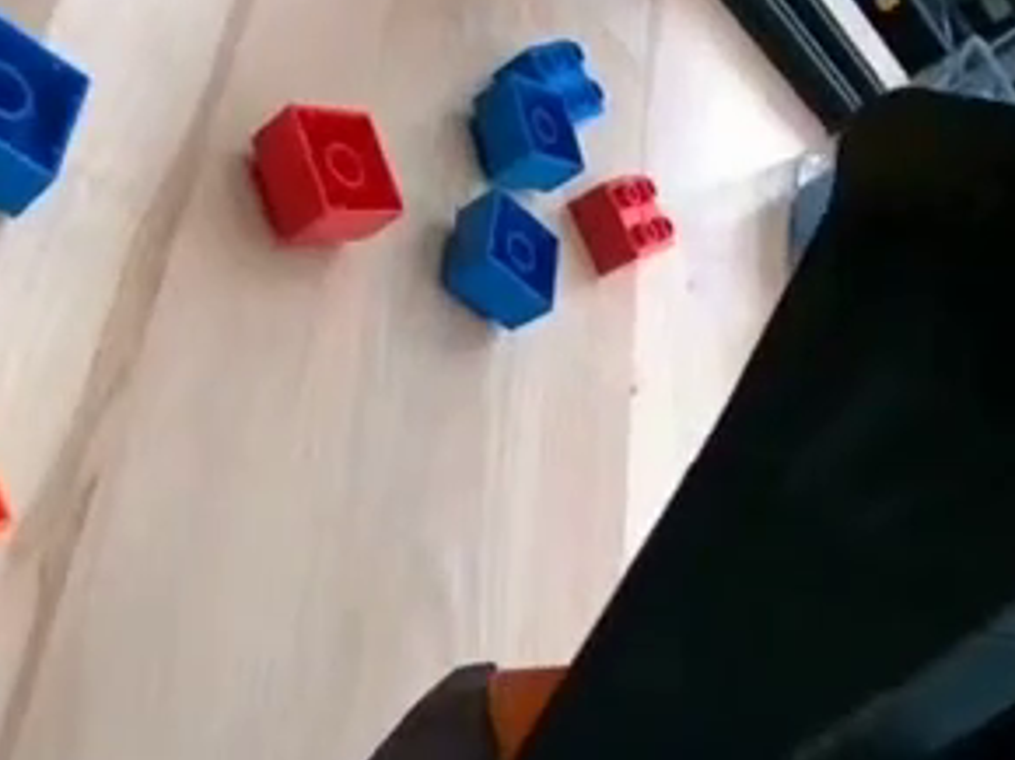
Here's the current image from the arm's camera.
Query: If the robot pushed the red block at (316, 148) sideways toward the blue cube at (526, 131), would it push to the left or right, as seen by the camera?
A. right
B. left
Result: A.
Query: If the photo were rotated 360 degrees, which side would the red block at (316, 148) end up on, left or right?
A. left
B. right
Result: A.
